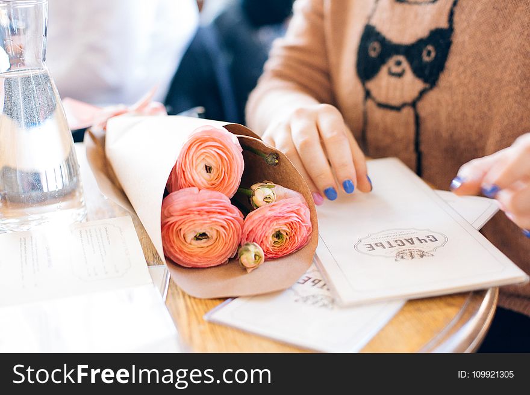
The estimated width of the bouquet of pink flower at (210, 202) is thirteen centimetres.
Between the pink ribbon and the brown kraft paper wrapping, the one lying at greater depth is the pink ribbon.
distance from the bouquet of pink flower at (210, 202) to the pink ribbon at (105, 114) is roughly thirty-two centimetres
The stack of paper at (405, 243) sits sixty-seven centimetres from the camera.
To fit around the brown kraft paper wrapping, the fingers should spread thirteen centimetres.
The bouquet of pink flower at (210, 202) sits sixty-three centimetres from the camera.
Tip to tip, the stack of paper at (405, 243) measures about eighteen centimetres.
